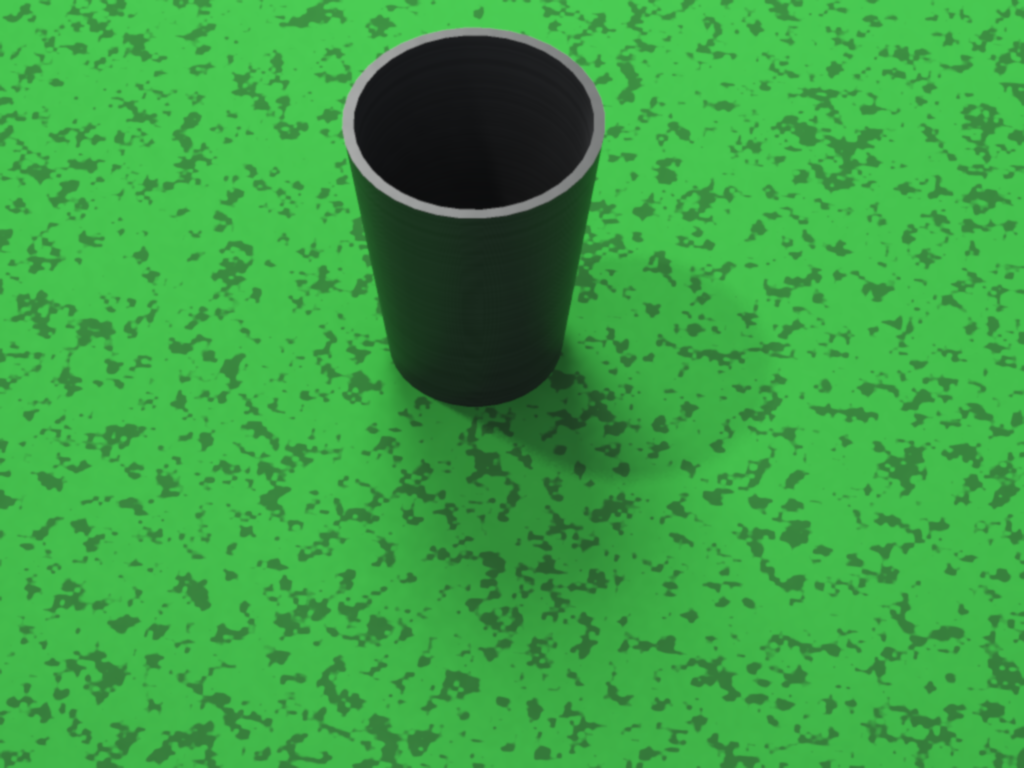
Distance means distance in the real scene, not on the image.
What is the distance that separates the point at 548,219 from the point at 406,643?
120 mm

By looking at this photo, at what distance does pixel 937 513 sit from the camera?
46.56 inches

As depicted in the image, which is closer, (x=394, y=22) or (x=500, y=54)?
(x=500, y=54)

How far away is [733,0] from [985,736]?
281 mm

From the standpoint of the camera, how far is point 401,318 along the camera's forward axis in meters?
1.19

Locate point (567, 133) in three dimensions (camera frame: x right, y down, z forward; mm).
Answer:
(15, -69, 1180)

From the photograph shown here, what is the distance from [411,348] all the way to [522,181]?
2.26 inches

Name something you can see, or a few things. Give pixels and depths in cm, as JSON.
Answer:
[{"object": "cup", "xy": [474, 151], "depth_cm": 120.3}]

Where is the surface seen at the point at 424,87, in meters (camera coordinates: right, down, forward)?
(-0.024, -0.082, 1.183)

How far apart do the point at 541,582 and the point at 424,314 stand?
80 millimetres

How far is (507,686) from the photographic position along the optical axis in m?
1.14

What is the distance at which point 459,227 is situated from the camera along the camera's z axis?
1.14m

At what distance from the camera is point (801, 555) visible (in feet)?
3.85

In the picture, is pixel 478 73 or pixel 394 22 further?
pixel 394 22

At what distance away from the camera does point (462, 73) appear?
3.884 ft

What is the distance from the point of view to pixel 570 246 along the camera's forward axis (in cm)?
116.5

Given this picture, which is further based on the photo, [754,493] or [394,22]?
[394,22]

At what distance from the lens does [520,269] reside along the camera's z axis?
1.16 metres
